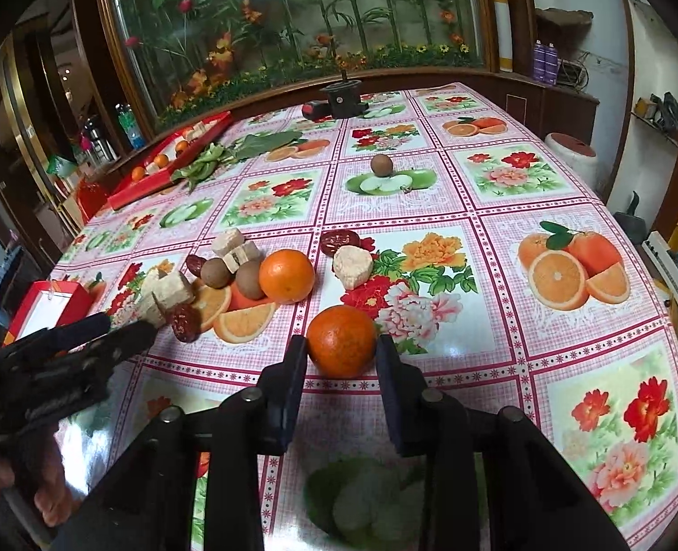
A string stretched from point [374, 272] to point [304, 219] would measure 81 mm.
Measured in 3D, the distance from point [395, 474] to point [421, 190] is 198 mm.
Out of point [349, 393] and point [163, 377], closest to the camera is point [349, 393].
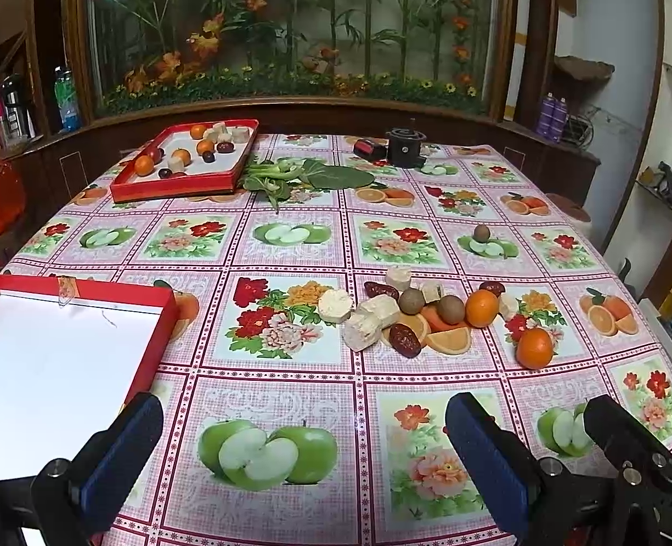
A string stretched from point [24, 404] to point [141, 485] would measure 120 mm.
Measured in 3D, the distance from point [247, 362] to point [396, 517] is 141 mm.
Out of point [333, 162] and point [24, 404], closest to the camera is point [24, 404].
